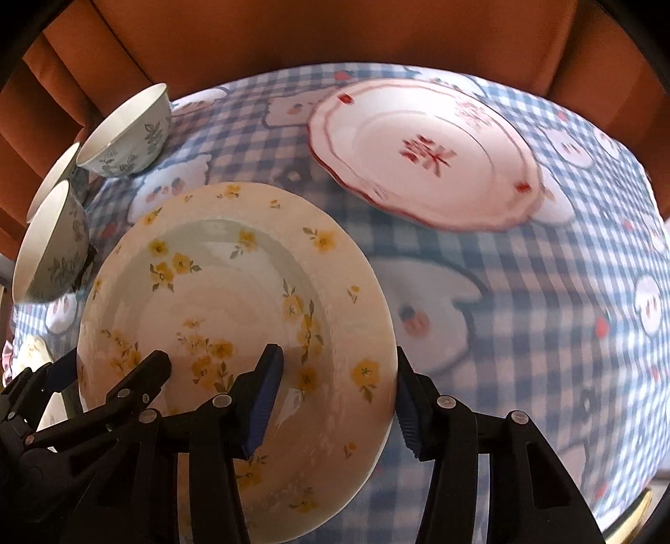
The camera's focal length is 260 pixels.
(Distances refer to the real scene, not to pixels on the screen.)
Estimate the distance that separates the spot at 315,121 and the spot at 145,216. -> About 0.135 m.
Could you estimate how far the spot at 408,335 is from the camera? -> About 0.135 m.
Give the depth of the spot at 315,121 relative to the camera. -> About 0.156 m.
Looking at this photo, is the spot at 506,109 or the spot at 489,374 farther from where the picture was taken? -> The spot at 506,109.
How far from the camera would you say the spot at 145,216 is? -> About 0.136 m.
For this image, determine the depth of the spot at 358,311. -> About 0.105 m.
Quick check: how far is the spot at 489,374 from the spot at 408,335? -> About 0.056 m.
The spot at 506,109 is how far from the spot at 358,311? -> About 0.332 m.
